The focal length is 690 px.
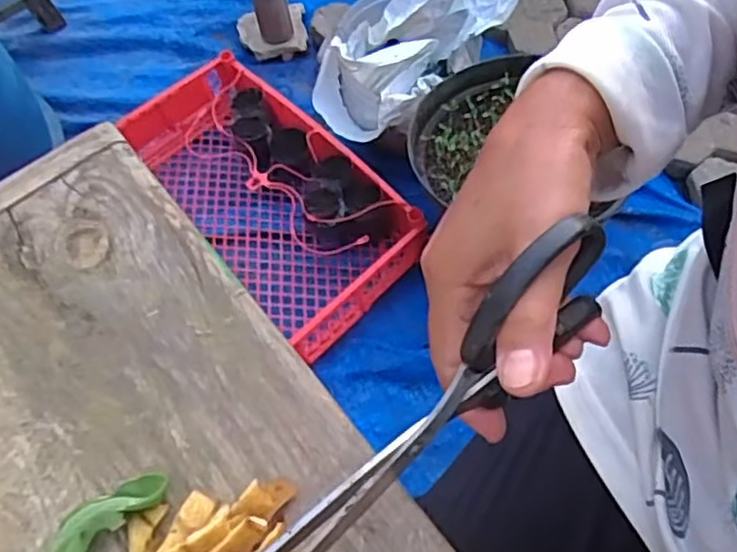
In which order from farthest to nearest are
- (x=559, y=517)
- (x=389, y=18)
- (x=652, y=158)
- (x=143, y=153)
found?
(x=143, y=153), (x=389, y=18), (x=559, y=517), (x=652, y=158)

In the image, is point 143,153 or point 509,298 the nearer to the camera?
point 509,298

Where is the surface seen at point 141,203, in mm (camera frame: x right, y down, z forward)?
(-109, -38, 351)

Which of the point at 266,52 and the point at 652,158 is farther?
the point at 266,52

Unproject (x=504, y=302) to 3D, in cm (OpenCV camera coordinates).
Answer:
(4.8, 0.8, 23.9)

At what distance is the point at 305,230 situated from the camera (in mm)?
1171

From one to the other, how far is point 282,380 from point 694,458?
210 mm

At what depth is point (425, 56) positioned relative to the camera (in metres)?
1.12

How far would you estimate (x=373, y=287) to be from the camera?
3.550ft

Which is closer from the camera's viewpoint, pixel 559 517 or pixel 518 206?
pixel 518 206

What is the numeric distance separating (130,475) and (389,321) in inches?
31.18

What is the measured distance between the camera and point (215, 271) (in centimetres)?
33.4

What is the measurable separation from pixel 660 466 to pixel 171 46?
133.1 centimetres

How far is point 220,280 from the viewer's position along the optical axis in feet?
1.09

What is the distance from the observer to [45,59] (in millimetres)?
1436

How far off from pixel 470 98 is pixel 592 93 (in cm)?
79.8

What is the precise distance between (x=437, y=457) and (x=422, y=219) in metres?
0.34

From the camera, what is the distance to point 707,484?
337 mm

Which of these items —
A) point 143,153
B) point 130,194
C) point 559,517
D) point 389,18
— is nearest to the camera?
point 130,194

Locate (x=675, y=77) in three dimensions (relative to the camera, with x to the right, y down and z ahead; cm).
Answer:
(13.6, -8.8, 28.3)

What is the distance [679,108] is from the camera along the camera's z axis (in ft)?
0.94

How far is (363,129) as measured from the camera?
3.827 ft

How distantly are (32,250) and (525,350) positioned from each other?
0.800 feet
